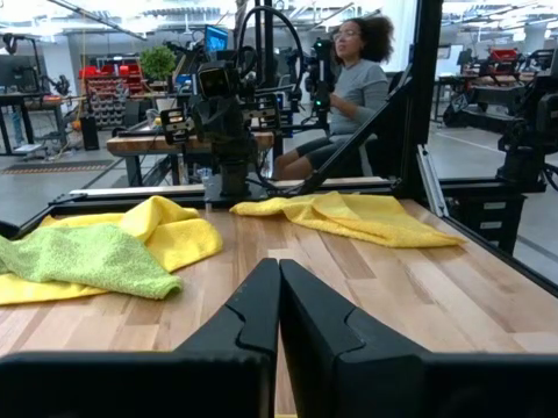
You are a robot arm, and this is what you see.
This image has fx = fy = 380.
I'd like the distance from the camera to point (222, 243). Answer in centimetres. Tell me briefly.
The range from the camera to point (222, 243) is 59.0 centimetres.
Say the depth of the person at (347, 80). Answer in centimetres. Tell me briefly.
Seen from the camera, the person at (347, 80) lies at a depth of 214.2 centimetres.
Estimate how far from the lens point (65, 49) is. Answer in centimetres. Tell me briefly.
In this image, the depth of point (65, 49) is roughly 433.1 centimetres.
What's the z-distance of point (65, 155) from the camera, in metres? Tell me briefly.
From the viewpoint of this photo, point (65, 155) is 5.004 metres away.
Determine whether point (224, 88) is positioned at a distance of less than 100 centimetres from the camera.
Yes
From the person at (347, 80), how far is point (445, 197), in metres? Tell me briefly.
Measured point to point, the person at (347, 80) and point (445, 197) are 1.516 metres apart.
